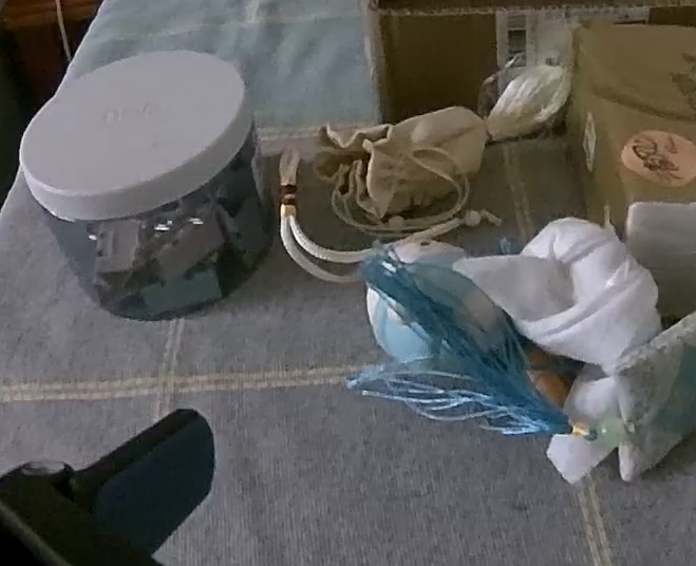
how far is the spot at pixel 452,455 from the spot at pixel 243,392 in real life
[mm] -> 82 mm
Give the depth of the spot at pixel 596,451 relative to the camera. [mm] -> 239 mm
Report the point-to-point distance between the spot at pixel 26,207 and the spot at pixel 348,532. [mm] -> 247 mm
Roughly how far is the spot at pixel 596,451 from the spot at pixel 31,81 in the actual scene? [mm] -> 724 mm
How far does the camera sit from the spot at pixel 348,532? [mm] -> 247 mm
